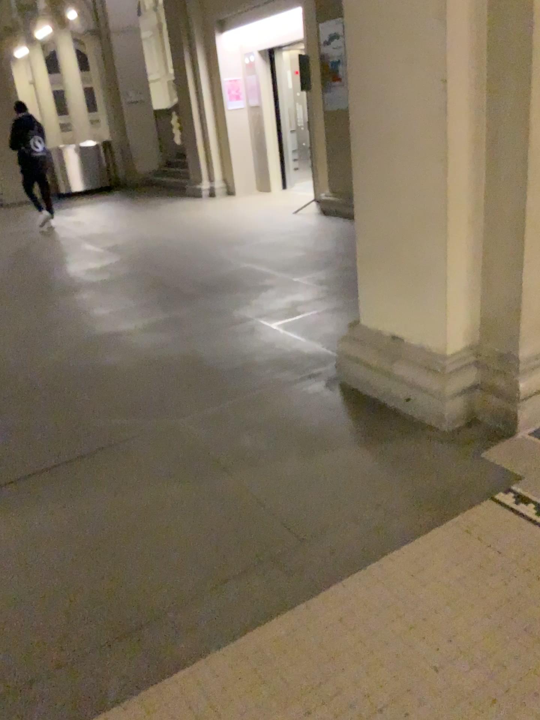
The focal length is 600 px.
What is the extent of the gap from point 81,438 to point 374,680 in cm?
174

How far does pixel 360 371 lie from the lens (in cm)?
280

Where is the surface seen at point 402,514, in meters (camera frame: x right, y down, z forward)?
(0.44, 0.53, 1.98)

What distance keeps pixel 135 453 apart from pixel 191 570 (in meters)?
0.82

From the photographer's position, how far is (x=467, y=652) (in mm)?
1457

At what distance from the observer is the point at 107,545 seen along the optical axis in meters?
2.01

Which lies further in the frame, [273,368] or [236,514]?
[273,368]

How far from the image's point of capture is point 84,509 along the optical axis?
7.27ft

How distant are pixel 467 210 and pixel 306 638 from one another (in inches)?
62.8

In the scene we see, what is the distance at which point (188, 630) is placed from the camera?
1.63 metres

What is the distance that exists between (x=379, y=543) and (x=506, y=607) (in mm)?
409

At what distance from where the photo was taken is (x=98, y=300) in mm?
4812

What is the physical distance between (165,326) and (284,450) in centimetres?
187

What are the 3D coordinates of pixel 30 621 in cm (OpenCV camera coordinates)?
(-68, 77, 173)

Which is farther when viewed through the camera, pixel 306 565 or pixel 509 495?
pixel 509 495

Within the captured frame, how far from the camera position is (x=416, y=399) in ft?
8.28

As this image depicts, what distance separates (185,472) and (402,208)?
1355 mm

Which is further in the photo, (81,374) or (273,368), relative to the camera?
(81,374)

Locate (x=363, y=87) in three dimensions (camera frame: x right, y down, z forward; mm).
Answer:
(375, -1055, 2406)

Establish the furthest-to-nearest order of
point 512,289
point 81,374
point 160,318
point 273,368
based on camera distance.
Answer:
point 160,318
point 81,374
point 273,368
point 512,289

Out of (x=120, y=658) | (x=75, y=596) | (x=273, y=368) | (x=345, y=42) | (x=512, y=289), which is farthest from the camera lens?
(x=273, y=368)

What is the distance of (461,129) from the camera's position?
7.05 ft

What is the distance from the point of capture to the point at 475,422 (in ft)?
8.07
